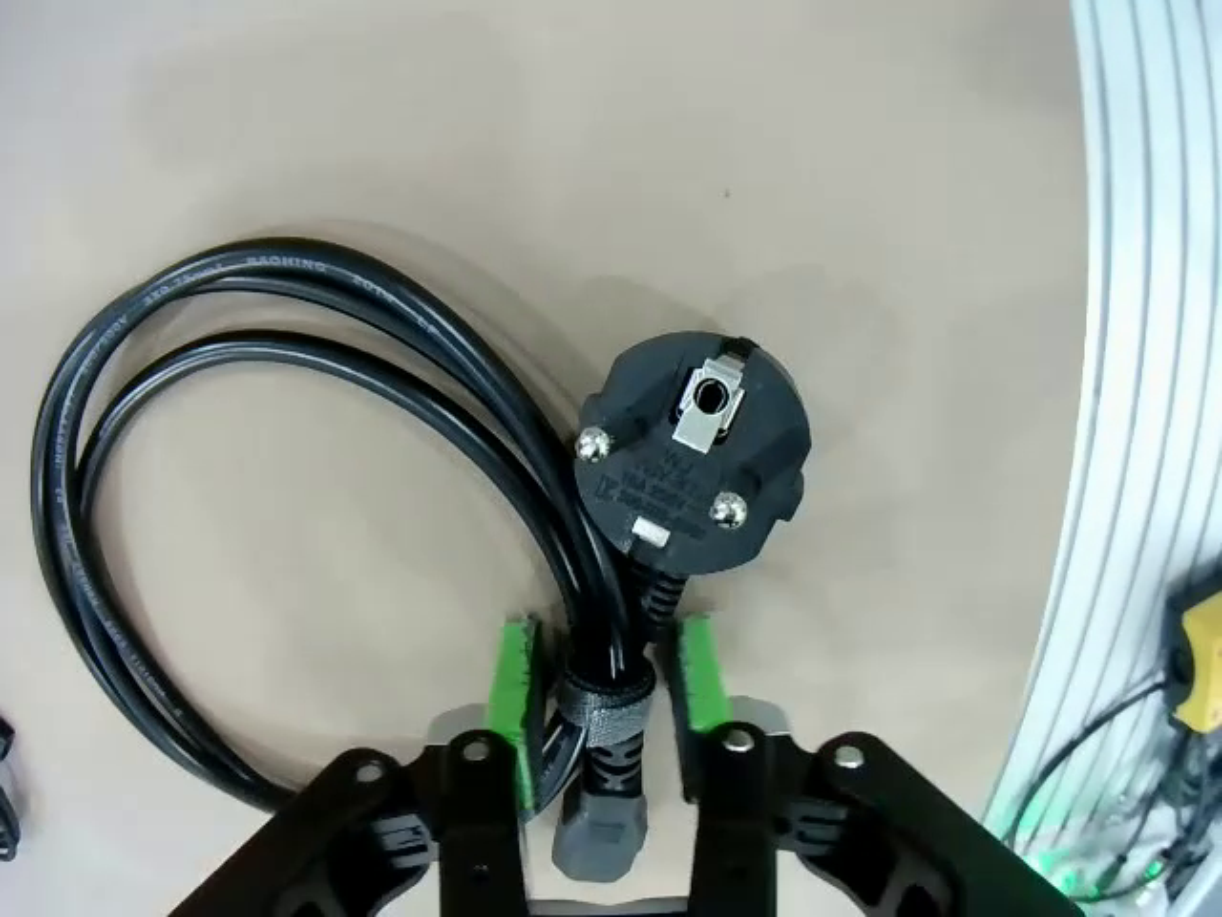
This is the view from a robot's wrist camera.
Width of the round plug greater than 1.9 centimeters?
yes
Please report the distance between the lens and the round plug. Tell me briefly.
The round plug lies at roughly 10.2 centimeters from the camera.
